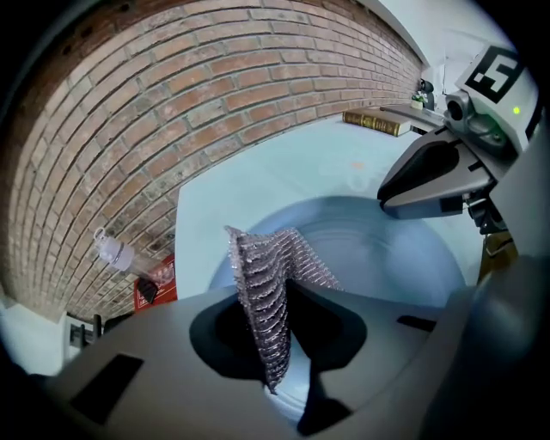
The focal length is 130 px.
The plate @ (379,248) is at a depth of 12 centimeters.
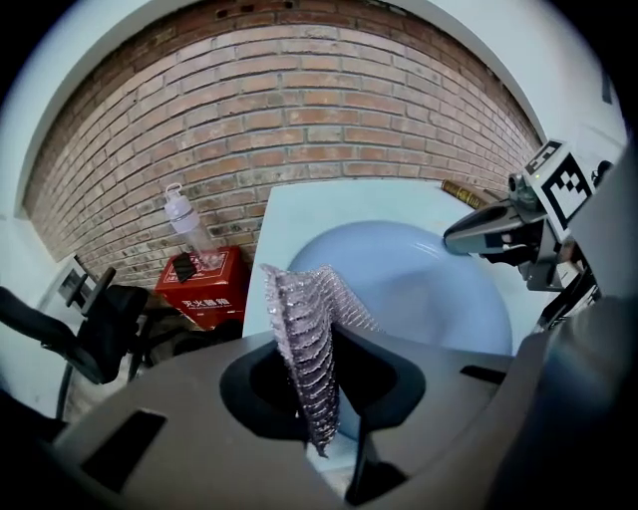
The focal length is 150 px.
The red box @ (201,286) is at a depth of 46 centimeters.
